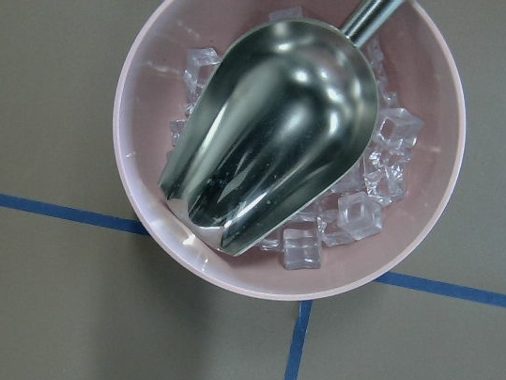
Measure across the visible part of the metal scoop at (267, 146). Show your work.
True size ≈ 15.2 cm
Edges: (209, 245), (337, 30)
Size in pixels = sqrt((337 - 209)^2 + (245 - 30)^2) = 250 px
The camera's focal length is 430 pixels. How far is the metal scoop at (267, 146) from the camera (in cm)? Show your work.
Distance = focal length * true size / size in pixels = 430 * 15.2 / 250 = 26.1 cm
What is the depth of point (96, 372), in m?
0.35
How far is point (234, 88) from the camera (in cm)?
25.6
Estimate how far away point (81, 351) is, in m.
0.35
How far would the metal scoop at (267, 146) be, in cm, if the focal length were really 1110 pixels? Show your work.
Distance = focal length * true size / size in pixels = 1110 * 15.2 / 250 = 67.5 cm
